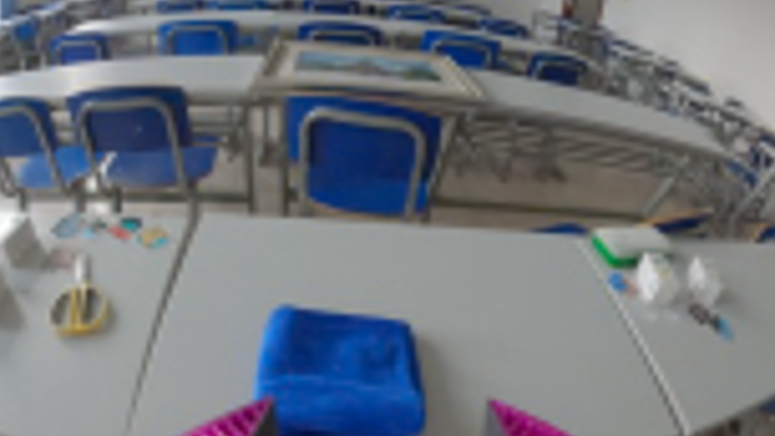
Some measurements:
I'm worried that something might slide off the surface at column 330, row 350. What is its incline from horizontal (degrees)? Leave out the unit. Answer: 3
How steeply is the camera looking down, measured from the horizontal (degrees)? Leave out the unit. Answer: 34
